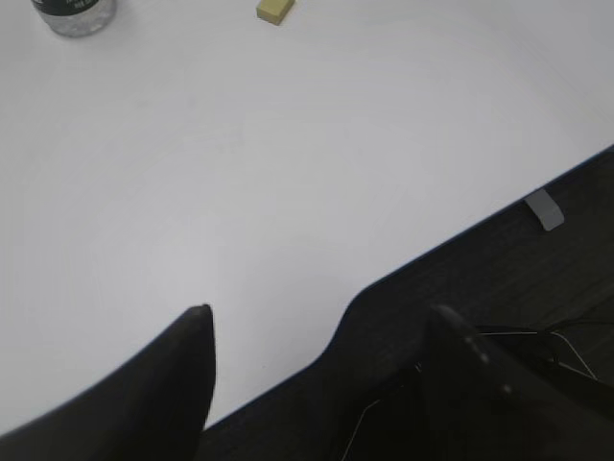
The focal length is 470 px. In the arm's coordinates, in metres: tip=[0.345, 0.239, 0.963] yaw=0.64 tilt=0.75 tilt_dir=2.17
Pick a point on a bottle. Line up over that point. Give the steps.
Bottle: pixel (71, 18)
Where the gripper would land: (300, 376)
Gap right in the image ~ -0.185 m
Gap up in the image ~ 0.266 m
Image right, in the arm's axes = (cos(yaw), sin(yaw)) = (cos(0.64), sin(0.64)) = (0.802, 0.597)
Image up, in the arm's axes = (-sin(yaw), cos(yaw)) = (-0.597, 0.802)
Move = gap right * image right + gap up * image up = -0.185 * (0.802, 0.597) + 0.266 * (-0.597, 0.802) = (-0.307, 0.103) m
Target = tip + move = (0.345, 0.239) + (-0.307, 0.103) = (0.038, 0.342) m
Length of the move = sqrt((-0.307)**2 + 0.103**2) = 0.324 m
Lined up before the move (within 0.02 m)? 0.324 >= 0.02, so no
